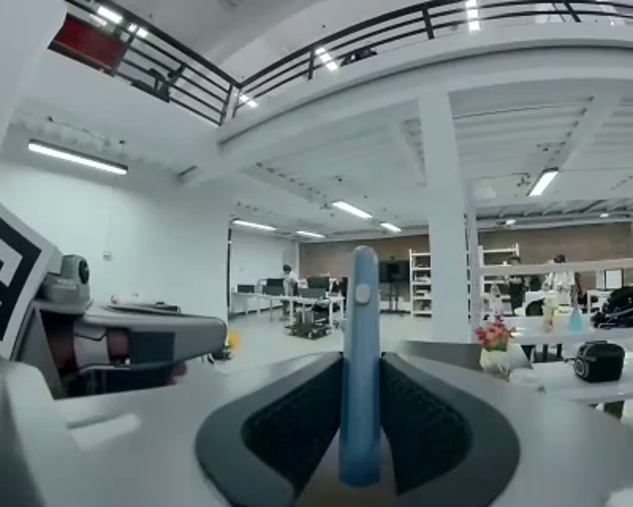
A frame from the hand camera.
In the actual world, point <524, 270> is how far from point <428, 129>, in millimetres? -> Approx. 1030 millimetres
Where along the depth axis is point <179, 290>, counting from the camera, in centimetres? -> Approx. 342.8 centimetres
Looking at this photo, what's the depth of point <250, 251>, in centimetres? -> Approx. 580.0 centimetres
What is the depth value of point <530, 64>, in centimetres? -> Approx. 85.3 centimetres
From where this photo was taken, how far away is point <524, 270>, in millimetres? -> Approx. 1012 millimetres
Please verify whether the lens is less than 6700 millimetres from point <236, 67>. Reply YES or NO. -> YES
